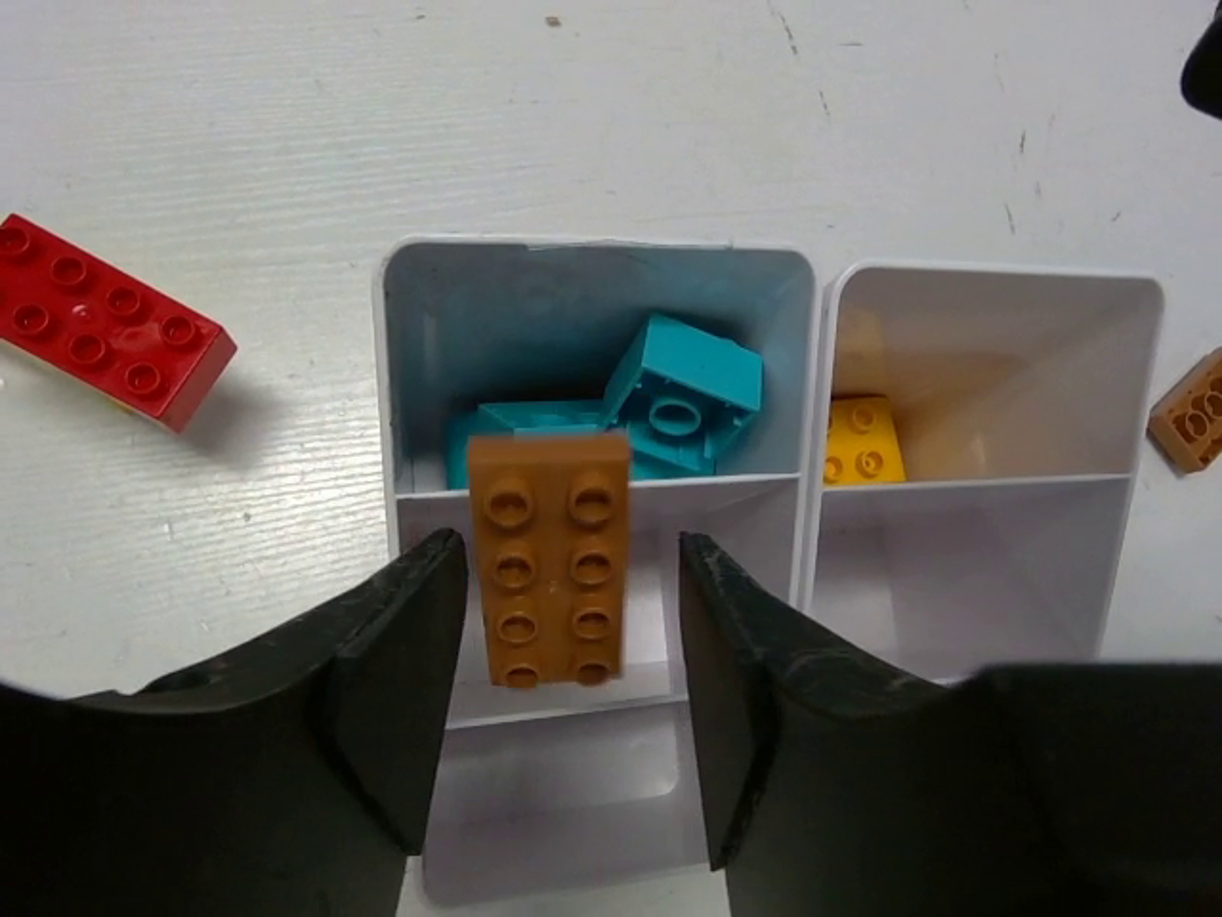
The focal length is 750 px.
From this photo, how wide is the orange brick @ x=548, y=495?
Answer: 27 millimeters
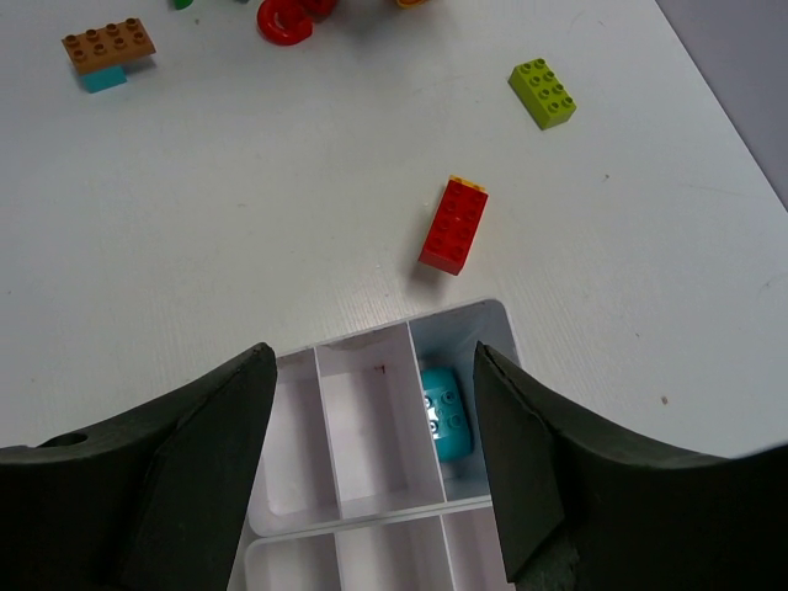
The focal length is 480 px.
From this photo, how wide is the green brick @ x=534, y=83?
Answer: 37 millimeters
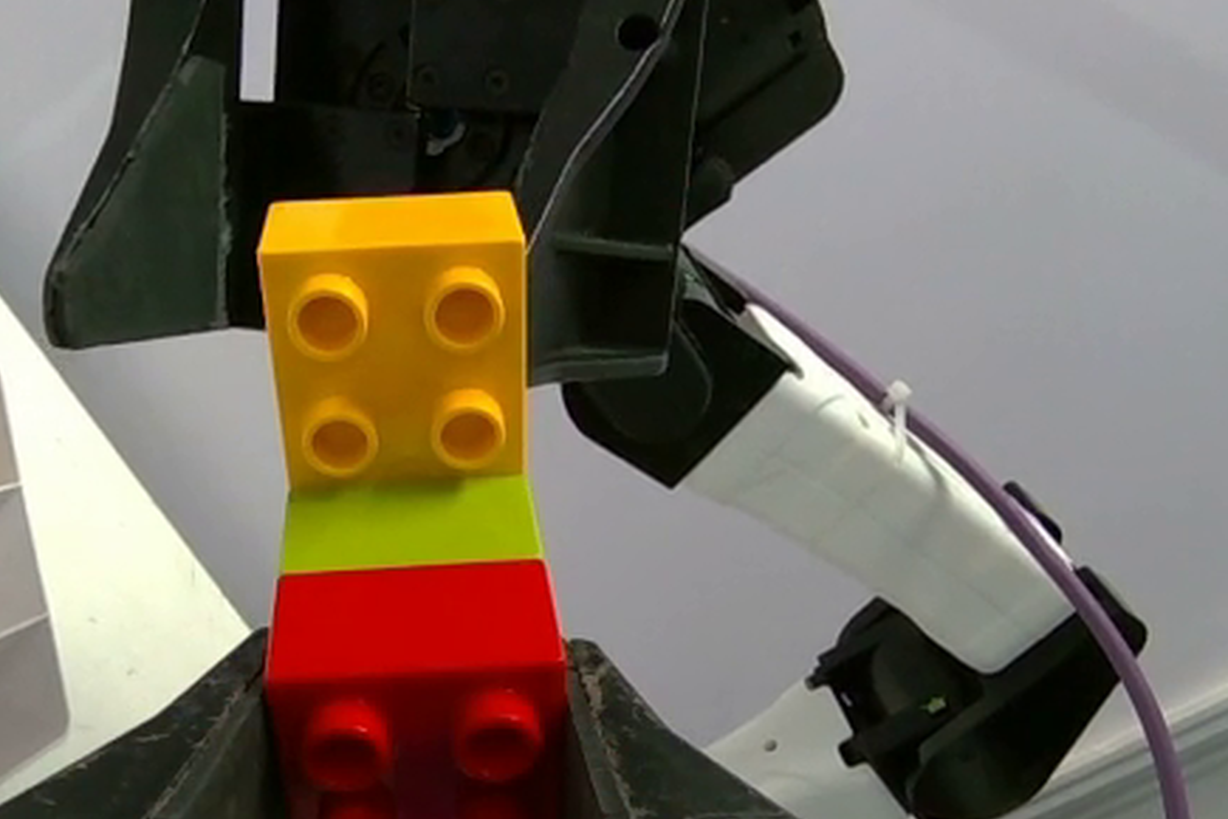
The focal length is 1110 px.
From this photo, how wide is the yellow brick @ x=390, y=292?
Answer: 30 millimeters
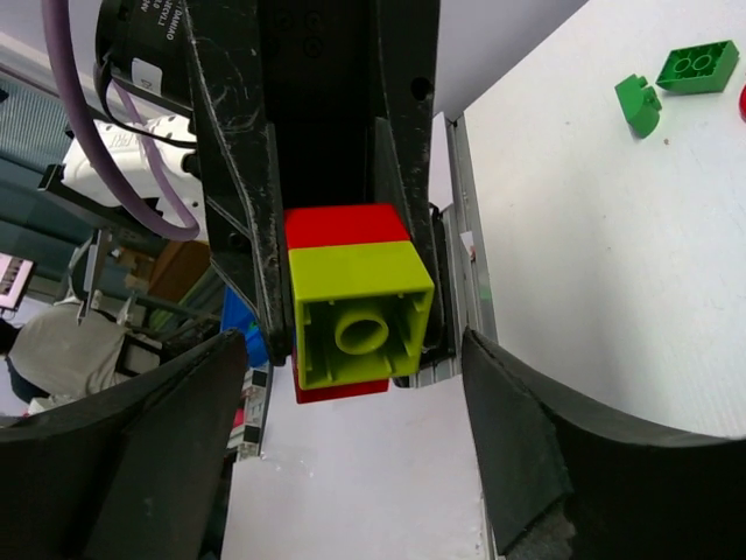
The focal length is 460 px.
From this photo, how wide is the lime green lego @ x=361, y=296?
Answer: 32 millimeters
